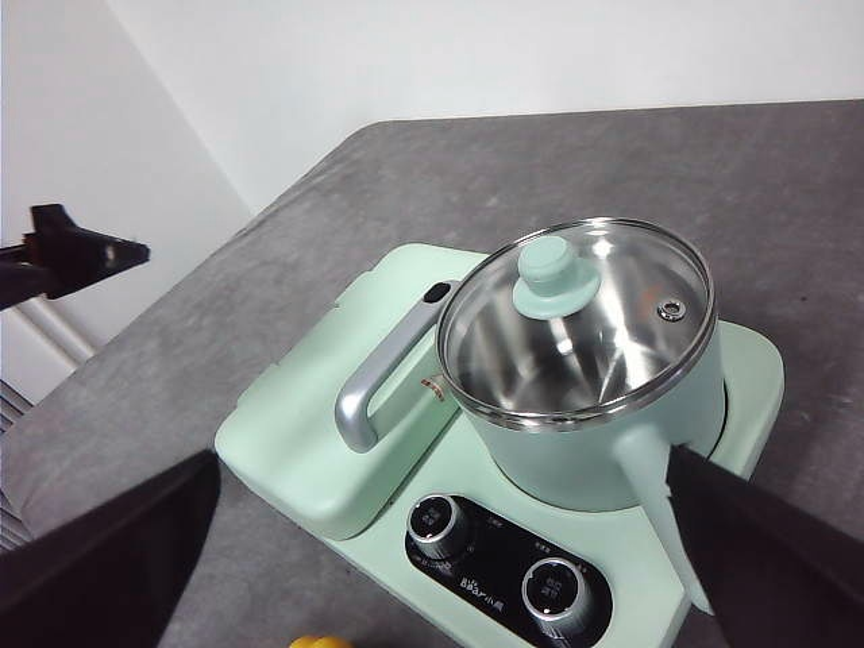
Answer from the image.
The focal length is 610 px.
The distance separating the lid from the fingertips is 21.5 centimetres.
